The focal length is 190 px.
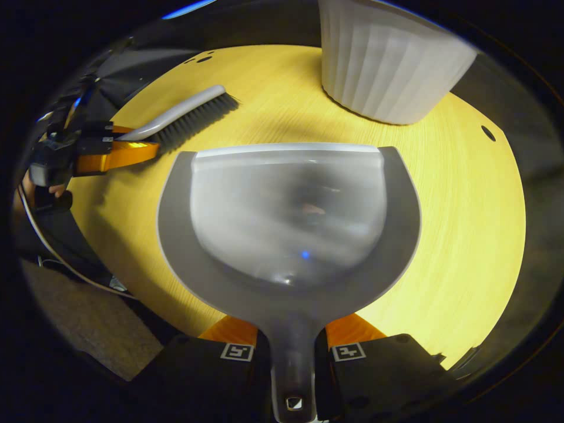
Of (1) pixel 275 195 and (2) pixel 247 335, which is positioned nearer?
(2) pixel 247 335

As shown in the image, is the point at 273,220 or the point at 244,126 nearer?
the point at 273,220

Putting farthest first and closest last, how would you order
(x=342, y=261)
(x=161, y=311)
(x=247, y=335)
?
(x=161, y=311) → (x=342, y=261) → (x=247, y=335)

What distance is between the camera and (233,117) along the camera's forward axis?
0.978 feet

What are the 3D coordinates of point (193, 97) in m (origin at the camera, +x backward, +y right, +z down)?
(-0.216, -0.139, -0.200)

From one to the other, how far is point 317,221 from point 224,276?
0.100 metres

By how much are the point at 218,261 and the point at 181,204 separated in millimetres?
69

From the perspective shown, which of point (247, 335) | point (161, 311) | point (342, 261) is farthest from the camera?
point (161, 311)

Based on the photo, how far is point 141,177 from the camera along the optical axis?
281 millimetres

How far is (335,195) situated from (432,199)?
0.196m

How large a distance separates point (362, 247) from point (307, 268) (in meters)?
0.055

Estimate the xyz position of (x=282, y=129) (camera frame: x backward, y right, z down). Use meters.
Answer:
(-0.282, -0.001, -0.153)

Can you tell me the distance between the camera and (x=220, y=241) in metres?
0.165

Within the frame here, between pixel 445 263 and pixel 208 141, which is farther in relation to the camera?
pixel 208 141

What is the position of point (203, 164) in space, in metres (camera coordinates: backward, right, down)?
(-0.176, -0.081, -0.055)

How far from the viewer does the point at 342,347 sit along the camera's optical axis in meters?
0.064

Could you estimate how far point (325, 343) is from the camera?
7.3 cm

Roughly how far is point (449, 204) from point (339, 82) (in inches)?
11.59

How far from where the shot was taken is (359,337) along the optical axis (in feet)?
0.238

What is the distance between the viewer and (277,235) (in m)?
0.170

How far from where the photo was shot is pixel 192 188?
6.87 inches

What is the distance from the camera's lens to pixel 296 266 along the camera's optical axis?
0.527ft

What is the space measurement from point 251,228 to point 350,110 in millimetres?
303
